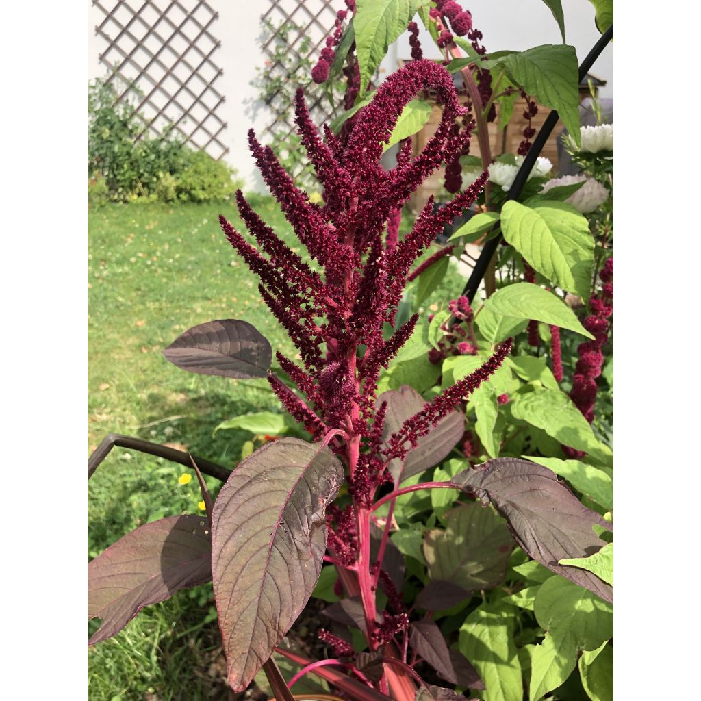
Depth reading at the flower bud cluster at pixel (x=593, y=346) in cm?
Roughly 106.9 cm
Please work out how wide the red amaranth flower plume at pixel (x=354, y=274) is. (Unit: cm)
Roughly 21.0 cm
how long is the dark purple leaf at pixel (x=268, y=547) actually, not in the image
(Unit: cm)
Roughly 18.2 cm
